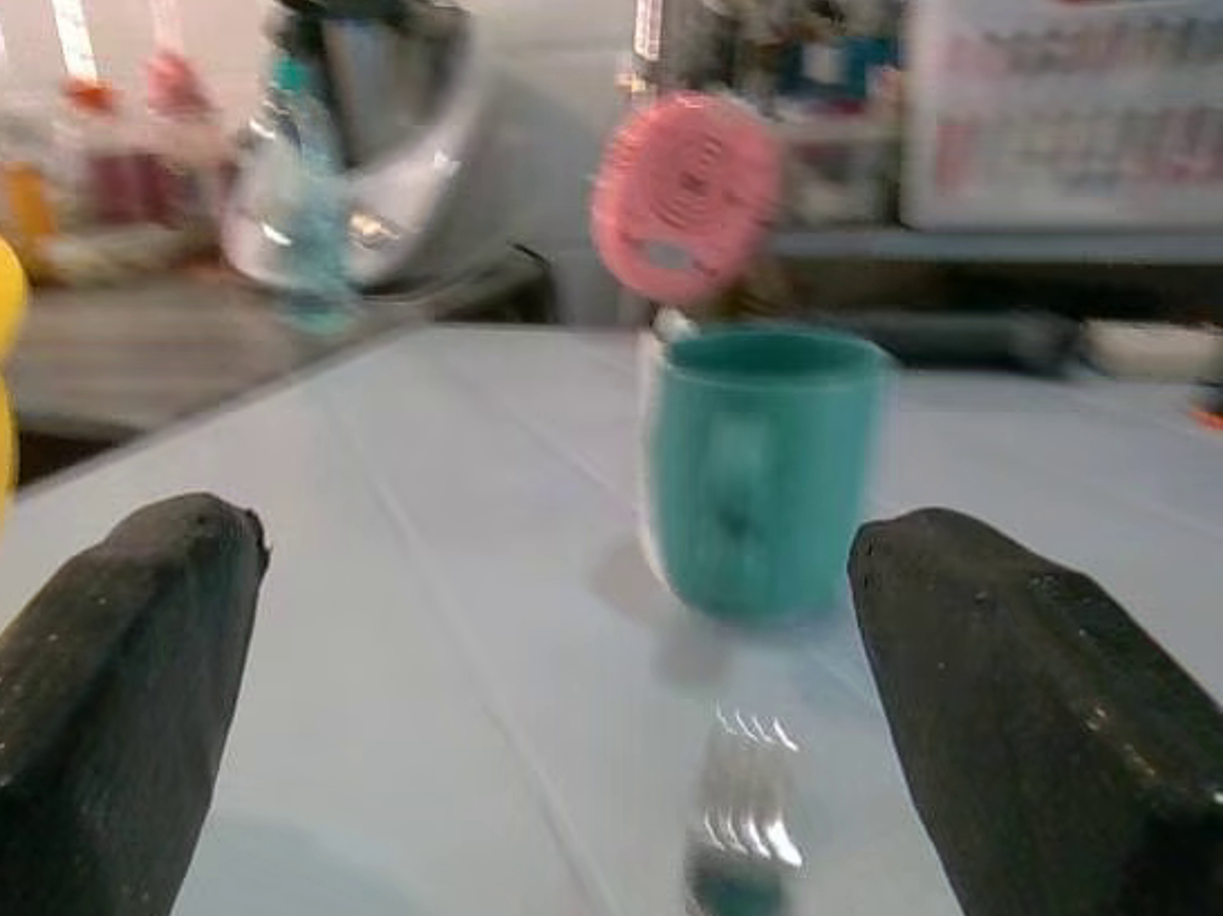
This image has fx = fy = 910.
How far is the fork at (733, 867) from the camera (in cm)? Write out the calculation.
Actual size ≈ 2.5 cm
Edge pixels: (685, 859), (786, 877)
Size in the image = √((786 − 685)² + (877 − 859)²) = 103 px
Depth = focal length × actual size / size in the image = 910 × 2.5 / 103 = 22.1 cm
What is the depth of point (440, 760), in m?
0.27
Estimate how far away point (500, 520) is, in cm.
42.2
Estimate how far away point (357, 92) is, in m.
0.96
